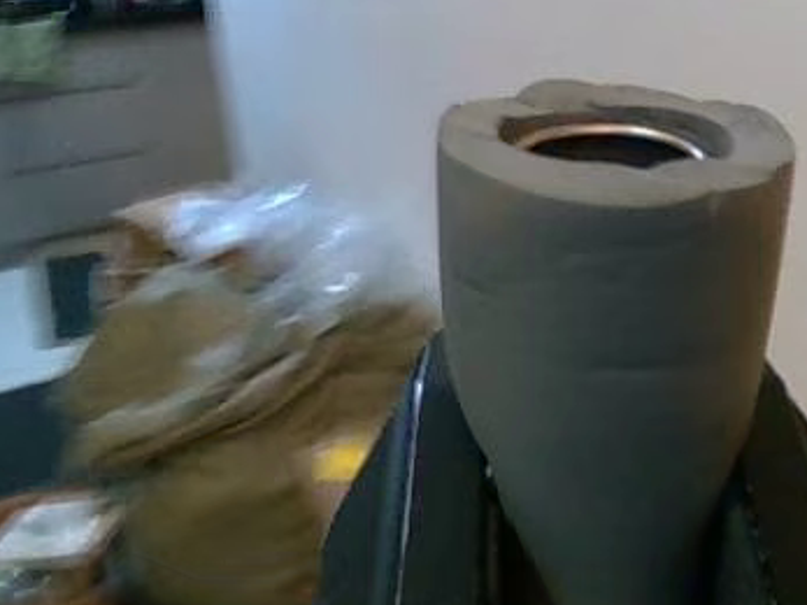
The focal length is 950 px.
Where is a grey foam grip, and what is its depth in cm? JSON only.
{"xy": [608, 287], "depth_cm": 6.2}
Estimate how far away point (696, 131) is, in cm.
7.4
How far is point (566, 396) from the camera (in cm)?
6.6
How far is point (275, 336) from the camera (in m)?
1.31
